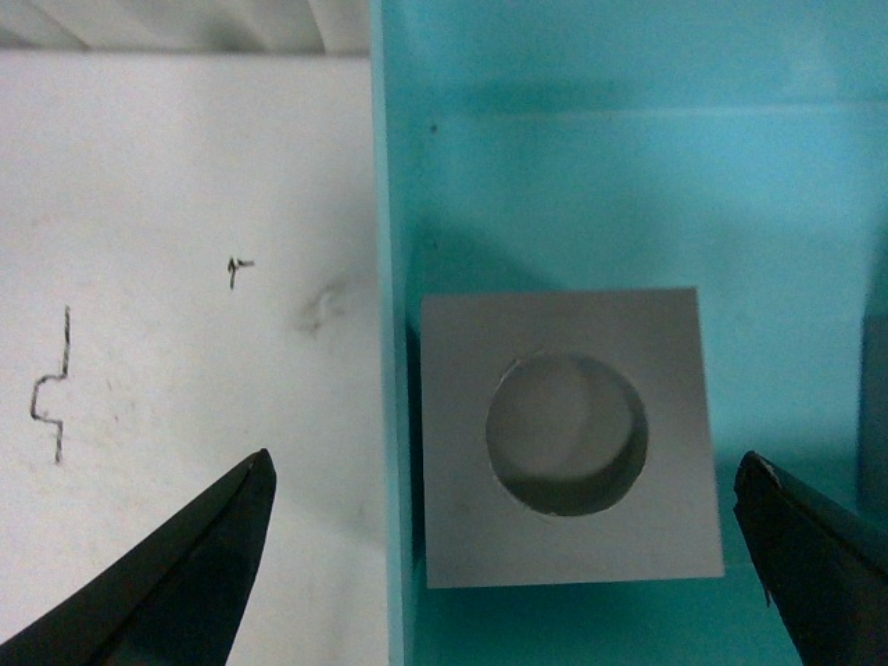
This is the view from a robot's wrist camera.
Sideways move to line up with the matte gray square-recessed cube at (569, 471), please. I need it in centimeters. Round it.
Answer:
Looks like 3 cm right.
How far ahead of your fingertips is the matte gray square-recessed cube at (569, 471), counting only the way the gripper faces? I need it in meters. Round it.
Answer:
0.05 m or so.
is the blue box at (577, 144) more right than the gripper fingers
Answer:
yes
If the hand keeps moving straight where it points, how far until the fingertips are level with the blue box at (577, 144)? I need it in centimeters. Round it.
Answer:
Still 20 cm.
